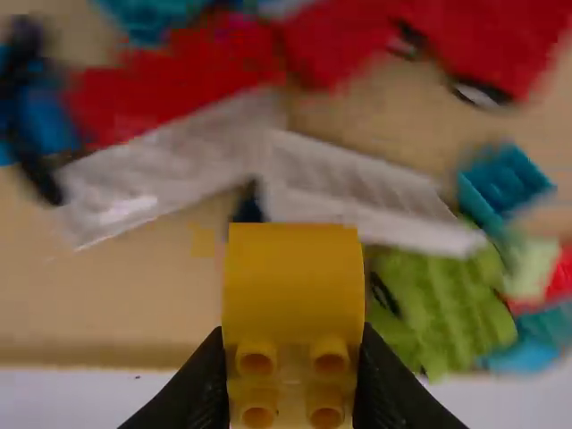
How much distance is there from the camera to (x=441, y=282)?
174 millimetres

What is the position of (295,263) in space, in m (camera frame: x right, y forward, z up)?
(0.000, 0.081, -0.010)

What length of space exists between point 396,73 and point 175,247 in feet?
0.42

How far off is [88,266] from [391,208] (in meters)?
0.14

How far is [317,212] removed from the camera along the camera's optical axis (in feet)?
0.42

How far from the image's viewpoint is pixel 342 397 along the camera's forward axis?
8.3 cm

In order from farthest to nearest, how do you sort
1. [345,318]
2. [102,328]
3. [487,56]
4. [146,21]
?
1. [102,328]
2. [487,56]
3. [146,21]
4. [345,318]

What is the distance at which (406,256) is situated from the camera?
17.1 centimetres

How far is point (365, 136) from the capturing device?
165 mm

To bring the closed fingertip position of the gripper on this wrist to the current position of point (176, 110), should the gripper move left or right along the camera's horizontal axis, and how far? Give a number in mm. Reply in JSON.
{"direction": "left", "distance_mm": 40}

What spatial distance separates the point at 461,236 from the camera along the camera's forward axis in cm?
15.3

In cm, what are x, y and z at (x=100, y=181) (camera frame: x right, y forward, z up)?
(-7.3, 13.2, 1.4)

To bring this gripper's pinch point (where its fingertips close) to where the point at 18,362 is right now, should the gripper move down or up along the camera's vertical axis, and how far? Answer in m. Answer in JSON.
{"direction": "down", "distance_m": 0.035}

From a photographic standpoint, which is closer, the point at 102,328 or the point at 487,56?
the point at 487,56

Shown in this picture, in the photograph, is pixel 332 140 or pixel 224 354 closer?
pixel 224 354

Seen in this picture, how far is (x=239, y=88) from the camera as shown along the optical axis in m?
0.12

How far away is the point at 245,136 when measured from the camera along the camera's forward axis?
13.8 centimetres

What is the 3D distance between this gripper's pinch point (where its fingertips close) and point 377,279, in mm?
94

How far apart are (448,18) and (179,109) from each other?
10.4 cm

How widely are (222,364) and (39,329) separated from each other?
137 millimetres

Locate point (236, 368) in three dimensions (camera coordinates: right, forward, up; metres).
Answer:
(-0.013, 0.080, -0.035)

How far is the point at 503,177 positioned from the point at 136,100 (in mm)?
166

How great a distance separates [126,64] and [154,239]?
7.7 cm

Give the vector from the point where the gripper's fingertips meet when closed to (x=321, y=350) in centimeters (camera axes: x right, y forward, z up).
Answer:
(0.6, -1.9, 0.5)

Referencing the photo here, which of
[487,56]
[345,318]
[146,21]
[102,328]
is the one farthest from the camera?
[102,328]

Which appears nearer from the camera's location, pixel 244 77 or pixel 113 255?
pixel 244 77

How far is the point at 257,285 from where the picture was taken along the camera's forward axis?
7.8cm
